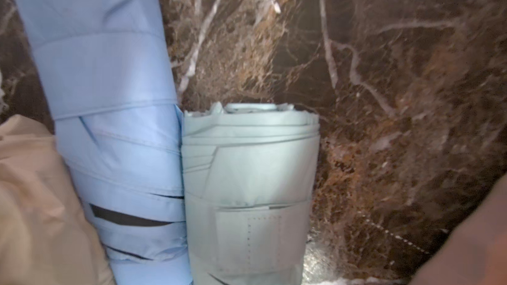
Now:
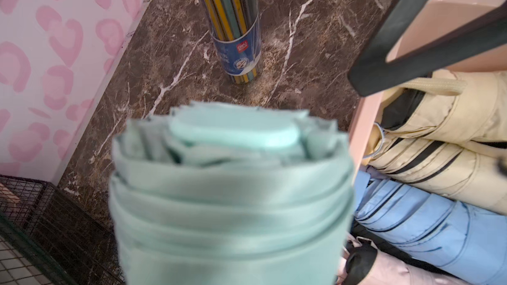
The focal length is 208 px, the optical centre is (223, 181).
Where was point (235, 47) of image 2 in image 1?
out of view
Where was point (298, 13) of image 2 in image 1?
out of view
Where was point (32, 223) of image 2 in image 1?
out of view
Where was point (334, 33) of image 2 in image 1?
out of view
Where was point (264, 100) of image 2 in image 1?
out of view
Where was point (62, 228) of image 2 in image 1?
out of view
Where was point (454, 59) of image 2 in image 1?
moved
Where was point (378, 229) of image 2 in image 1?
out of view
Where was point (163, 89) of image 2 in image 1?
out of view
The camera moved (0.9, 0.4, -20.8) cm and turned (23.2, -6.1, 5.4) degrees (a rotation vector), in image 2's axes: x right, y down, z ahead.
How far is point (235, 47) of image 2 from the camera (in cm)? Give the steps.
In image 1: out of view, so can't triangulate
Estimated depth ~ 26.9 cm
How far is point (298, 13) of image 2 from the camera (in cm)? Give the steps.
In image 1: out of view, so can't triangulate
Estimated depth ~ 34.3 cm
